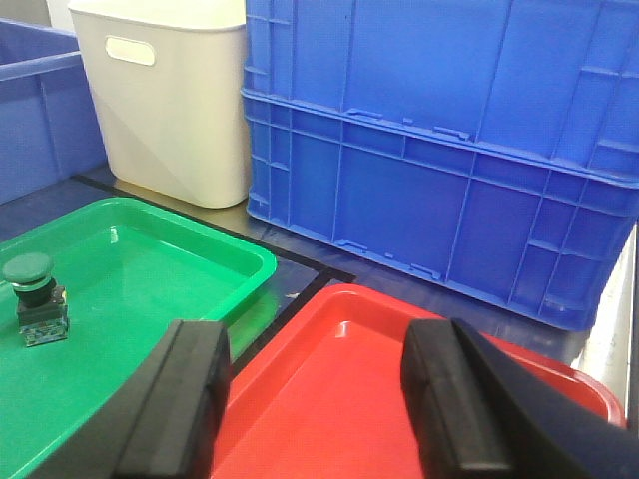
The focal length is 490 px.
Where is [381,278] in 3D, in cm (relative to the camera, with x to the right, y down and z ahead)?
(7.1, 6.2, 54.9)

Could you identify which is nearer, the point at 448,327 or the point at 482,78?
the point at 448,327

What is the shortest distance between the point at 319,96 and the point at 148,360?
1.484 feet

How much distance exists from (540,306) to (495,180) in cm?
13.6

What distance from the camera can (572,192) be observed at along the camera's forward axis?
43.0 centimetres

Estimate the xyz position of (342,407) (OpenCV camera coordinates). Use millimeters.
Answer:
(20, 147, 394)

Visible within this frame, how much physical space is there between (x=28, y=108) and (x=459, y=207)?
0.543 meters

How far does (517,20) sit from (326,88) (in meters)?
0.191

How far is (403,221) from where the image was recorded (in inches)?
20.95

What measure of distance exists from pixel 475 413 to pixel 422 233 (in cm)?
44.7

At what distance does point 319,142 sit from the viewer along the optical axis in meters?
0.543

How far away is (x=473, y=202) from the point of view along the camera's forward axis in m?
0.481

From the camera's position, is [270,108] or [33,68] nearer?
[270,108]

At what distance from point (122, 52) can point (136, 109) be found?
0.068 metres

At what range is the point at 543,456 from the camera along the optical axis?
6.8 centimetres

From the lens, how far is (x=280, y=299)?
0.510 m

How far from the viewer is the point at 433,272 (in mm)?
539

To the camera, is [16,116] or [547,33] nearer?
[547,33]

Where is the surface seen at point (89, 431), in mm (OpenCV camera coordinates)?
(-36, 33, 79)

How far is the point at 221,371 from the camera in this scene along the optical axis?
103mm

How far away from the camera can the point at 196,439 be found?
0.080 meters

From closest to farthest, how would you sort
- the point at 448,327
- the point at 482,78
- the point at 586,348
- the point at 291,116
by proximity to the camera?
1. the point at 448,327
2. the point at 482,78
3. the point at 586,348
4. the point at 291,116

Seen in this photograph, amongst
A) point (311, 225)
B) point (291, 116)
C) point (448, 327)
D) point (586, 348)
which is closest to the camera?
point (448, 327)
